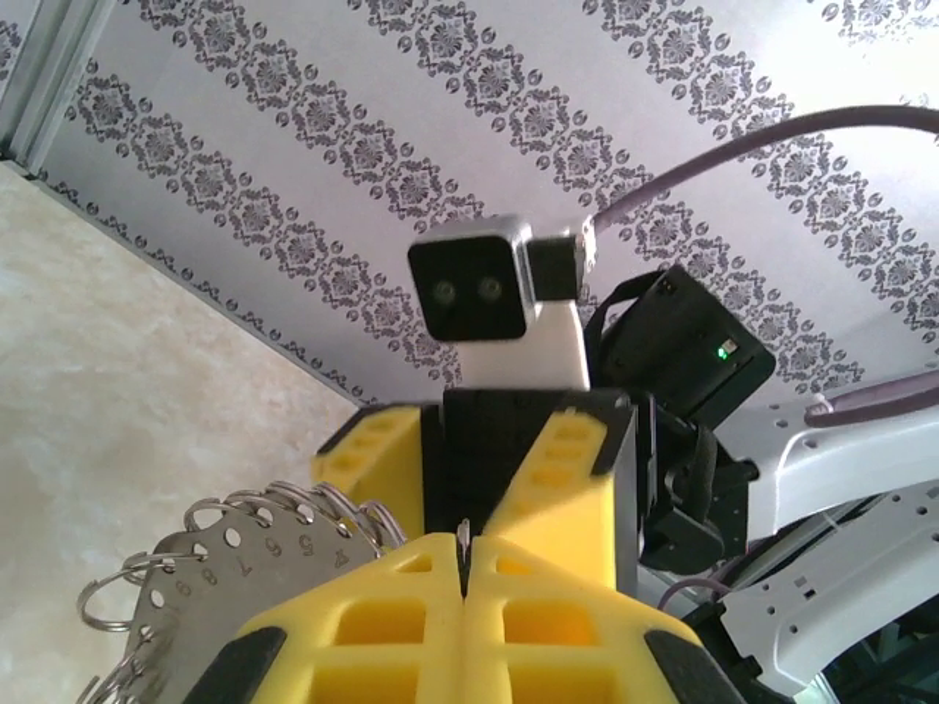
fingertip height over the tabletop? 26.0 cm
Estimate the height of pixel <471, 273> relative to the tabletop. 27.0 cm
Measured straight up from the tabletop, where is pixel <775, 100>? 49.7 cm
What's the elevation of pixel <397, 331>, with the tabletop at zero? 6.1 cm
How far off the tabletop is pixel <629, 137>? 38.2 cm
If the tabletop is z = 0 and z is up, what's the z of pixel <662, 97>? 42.9 cm
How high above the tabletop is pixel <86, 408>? 0.0 cm
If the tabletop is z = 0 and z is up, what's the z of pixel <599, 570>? 25.1 cm
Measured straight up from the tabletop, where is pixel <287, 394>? 0.0 cm
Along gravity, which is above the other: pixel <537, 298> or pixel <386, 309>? pixel <537, 298>
